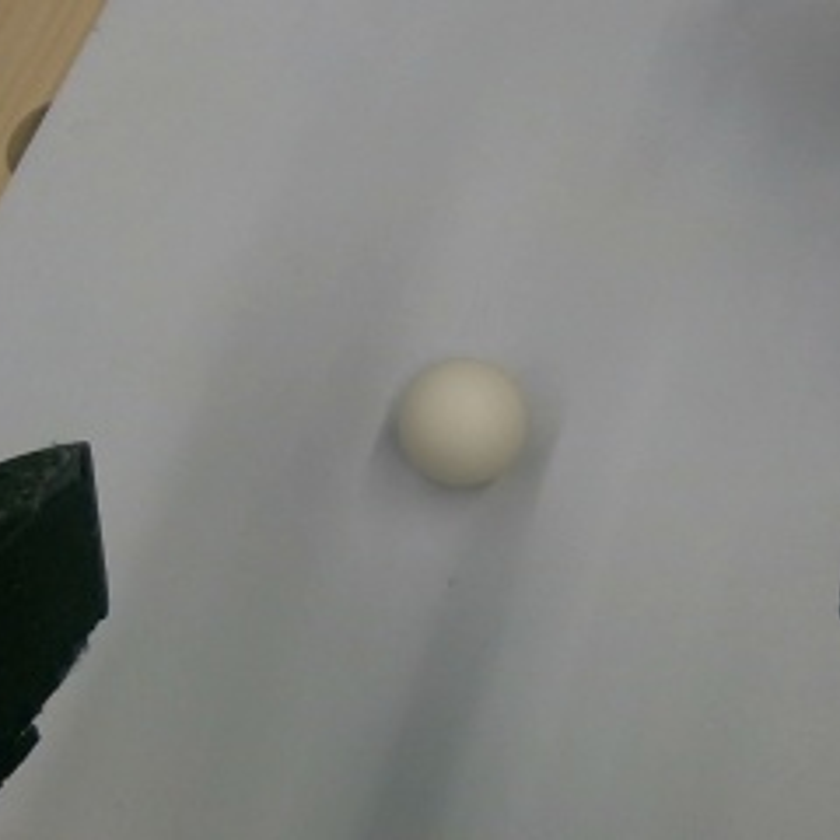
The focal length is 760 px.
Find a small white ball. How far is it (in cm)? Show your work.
Position in the image: (463, 418)
Endpoints: (397, 423), (526, 423)
Apparent span = 526 - 397 = 129 px
True span: about 4.0 cm
Depth = focal length * true span / apparent span = 760 * 4.0 / 129 = 23.6 cm
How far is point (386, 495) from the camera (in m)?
0.265
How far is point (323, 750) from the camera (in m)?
0.242
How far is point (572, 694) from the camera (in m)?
0.234
